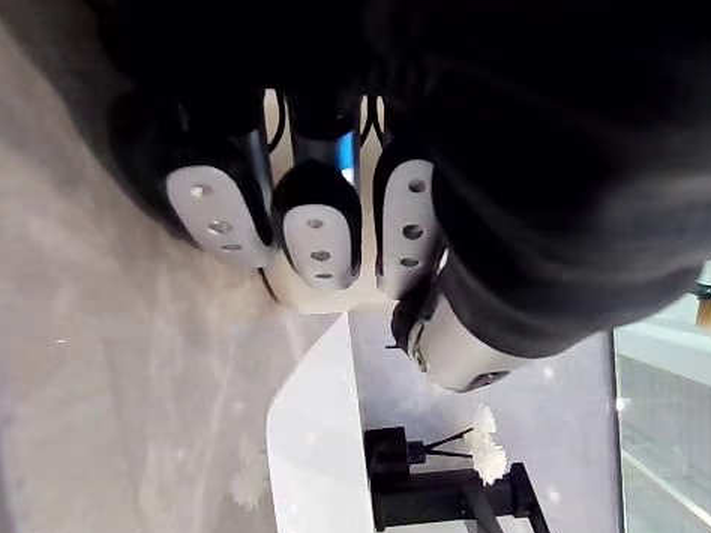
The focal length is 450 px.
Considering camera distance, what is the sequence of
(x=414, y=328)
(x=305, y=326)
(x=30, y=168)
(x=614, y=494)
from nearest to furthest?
(x=30, y=168)
(x=414, y=328)
(x=305, y=326)
(x=614, y=494)

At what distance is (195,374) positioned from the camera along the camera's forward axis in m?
0.115

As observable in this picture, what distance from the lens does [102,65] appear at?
9.3cm

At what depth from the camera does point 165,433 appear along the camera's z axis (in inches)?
3.83

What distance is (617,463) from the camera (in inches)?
26.24

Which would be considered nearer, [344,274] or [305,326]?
[344,274]

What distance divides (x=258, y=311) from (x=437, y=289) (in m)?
0.091

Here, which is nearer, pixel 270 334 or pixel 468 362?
pixel 468 362

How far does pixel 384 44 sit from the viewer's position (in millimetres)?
61

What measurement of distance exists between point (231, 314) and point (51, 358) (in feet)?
0.242

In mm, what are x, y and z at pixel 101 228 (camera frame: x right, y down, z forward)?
(-46, -7, 87)

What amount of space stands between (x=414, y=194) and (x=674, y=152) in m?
0.050

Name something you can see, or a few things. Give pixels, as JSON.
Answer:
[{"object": "black faucet", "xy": [455, 499]}]

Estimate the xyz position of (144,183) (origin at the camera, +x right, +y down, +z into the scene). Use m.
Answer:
(-0.045, -0.017, 0.101)

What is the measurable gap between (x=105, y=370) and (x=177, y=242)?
1.62 inches

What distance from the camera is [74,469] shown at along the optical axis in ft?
0.232

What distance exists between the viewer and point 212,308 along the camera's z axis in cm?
12.9

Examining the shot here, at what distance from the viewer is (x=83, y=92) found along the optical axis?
0.088 metres
